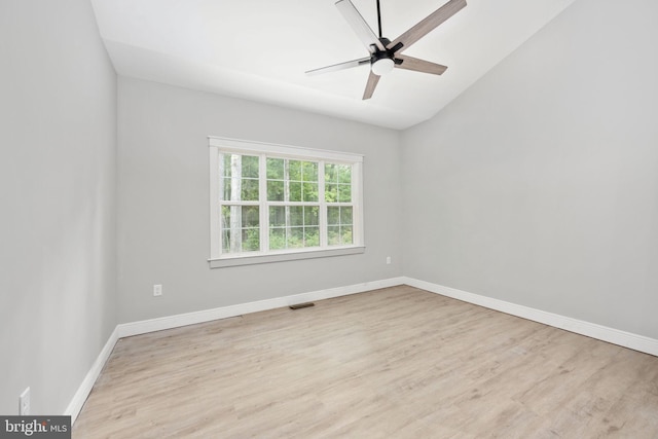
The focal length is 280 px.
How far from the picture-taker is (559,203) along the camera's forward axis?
9.93 ft

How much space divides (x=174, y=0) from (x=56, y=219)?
192 cm

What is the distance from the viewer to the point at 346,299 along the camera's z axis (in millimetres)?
4086

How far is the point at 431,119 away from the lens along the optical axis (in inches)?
175

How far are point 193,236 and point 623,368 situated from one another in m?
4.20

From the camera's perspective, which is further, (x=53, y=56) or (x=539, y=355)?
(x=539, y=355)

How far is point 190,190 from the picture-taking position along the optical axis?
3.21 m

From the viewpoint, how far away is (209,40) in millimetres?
2609

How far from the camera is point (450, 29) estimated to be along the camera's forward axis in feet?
9.37

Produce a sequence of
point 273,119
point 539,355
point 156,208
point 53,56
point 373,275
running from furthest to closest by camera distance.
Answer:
point 373,275 → point 273,119 → point 156,208 → point 539,355 → point 53,56

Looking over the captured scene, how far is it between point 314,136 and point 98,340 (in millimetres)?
3312

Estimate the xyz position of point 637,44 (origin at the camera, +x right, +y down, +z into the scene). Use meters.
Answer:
(2.81, -1.59, 2.51)

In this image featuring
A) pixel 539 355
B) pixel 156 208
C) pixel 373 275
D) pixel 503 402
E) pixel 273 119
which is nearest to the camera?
pixel 503 402

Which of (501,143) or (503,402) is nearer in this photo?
(503,402)

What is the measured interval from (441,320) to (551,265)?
53.4 inches

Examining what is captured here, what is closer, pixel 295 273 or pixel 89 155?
pixel 89 155

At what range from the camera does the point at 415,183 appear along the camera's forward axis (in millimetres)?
4723

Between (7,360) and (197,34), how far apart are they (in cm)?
269

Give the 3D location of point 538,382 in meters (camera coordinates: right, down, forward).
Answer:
(1.54, 1.21, 2.04)

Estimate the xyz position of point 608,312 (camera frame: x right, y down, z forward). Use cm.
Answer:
(273, 90, 269)

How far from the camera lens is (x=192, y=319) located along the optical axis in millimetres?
3188

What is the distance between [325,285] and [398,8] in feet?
11.2

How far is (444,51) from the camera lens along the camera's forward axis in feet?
10.3
